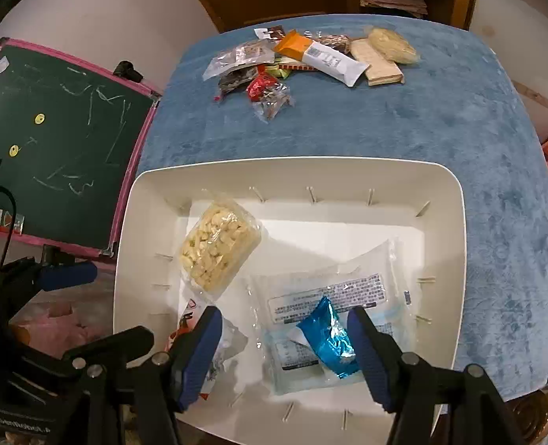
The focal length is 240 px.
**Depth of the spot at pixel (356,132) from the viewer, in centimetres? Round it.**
It's roughly 27 cm from the lens.

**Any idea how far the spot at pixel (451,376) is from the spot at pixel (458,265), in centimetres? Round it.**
The distance is about 11 cm.

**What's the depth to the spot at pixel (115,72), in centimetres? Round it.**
The spot at pixel (115,72) sits about 49 cm away.

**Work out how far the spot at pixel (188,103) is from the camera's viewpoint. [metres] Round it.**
About 0.37 m.

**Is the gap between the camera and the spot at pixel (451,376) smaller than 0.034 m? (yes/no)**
no

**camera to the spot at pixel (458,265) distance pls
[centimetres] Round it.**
Maybe 14 cm.

